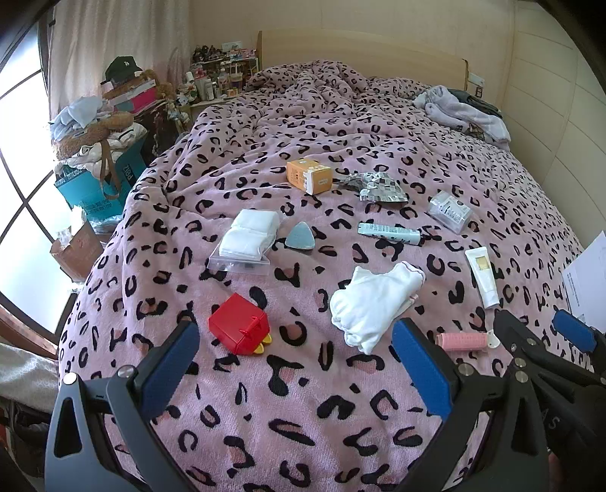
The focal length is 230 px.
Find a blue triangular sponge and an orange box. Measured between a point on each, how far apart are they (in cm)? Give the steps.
Blue triangular sponge: pixel (301, 237), depth ~ 33.7 cm
Orange box: pixel (309, 176), depth ~ 39.2 cm
Gap across the image ~ 11.2 cm
Depth gap = 39.2 - 33.7 = 5.5 cm
Distance = sqrt(gap across the image**2 + depth gap**2) = sqrt(11.2**2 + 5.5**2) = 12.5 cm
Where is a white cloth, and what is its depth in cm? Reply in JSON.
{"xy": [373, 307], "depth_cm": 24.5}
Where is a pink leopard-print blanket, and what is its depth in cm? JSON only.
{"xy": [303, 409], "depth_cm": 20.8}
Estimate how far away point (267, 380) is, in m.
0.231
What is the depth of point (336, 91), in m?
0.869
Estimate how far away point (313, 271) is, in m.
0.314
